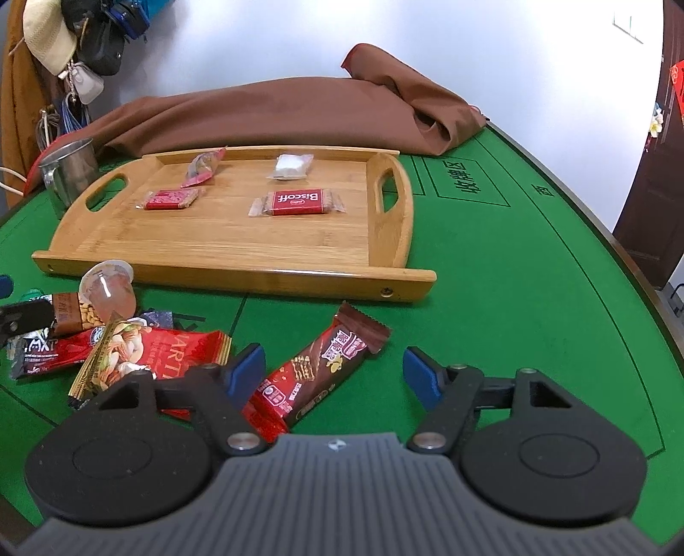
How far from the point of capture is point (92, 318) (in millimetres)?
178

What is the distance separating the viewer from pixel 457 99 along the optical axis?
19.21 inches

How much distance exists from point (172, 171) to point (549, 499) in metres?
0.471

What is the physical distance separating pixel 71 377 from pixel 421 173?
16.98 inches

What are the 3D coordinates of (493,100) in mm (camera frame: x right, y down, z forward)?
(490, -544, 810)

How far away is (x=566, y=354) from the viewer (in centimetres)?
18.1

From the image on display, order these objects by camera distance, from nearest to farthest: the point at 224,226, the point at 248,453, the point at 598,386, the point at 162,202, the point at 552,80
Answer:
the point at 248,453, the point at 598,386, the point at 224,226, the point at 162,202, the point at 552,80

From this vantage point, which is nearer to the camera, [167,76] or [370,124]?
[370,124]

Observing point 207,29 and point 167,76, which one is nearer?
point 207,29

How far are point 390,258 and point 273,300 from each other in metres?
0.086

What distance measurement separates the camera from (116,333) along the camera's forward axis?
14.1cm

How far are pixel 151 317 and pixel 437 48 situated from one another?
0.981 m

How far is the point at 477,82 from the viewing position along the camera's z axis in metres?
0.784

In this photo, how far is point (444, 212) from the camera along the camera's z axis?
322mm

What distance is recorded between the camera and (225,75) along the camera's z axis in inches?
33.15

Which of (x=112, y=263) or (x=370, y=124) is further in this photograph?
(x=370, y=124)

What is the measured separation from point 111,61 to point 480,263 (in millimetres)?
1025

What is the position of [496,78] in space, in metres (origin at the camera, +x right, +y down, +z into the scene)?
(0.490, -0.603, 0.760)

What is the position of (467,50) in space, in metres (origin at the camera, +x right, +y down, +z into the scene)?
(0.387, -0.666, 0.723)

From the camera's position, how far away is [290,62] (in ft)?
2.663

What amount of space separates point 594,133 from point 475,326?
1132mm

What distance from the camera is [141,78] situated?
32.68 inches

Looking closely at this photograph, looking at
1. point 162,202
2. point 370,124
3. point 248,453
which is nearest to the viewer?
point 248,453
